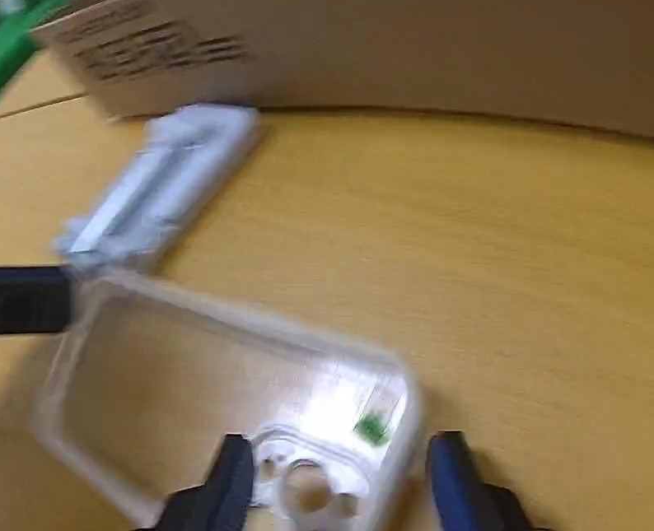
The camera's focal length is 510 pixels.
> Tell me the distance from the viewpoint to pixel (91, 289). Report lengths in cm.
22
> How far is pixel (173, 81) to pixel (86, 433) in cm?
18
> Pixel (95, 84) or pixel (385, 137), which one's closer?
pixel (385, 137)
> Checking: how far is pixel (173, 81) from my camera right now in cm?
24
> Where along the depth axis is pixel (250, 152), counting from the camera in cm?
24
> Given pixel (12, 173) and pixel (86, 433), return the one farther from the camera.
pixel (12, 173)
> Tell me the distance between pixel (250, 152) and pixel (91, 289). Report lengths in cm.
10
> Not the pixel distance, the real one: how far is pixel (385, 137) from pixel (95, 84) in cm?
19
